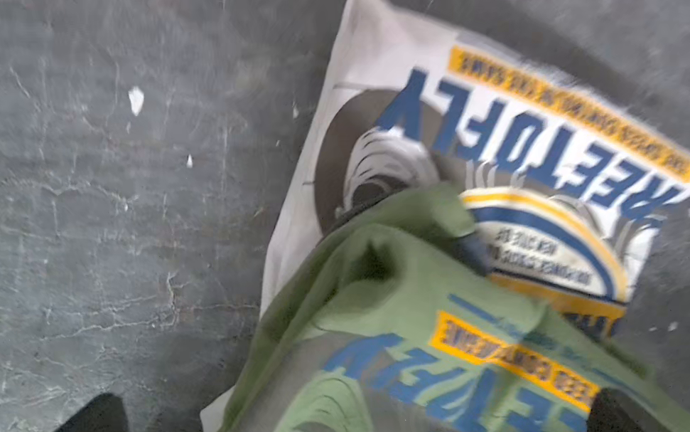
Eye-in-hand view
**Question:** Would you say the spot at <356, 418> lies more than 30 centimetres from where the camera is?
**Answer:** no

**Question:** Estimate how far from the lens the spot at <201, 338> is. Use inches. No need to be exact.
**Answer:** 9

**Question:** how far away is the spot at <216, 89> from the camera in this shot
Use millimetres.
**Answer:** 217

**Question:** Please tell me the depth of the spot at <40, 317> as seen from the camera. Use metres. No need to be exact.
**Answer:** 0.21

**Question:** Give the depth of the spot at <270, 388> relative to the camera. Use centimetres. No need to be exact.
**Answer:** 17

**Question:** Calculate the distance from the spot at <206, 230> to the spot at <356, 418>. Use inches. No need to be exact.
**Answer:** 4

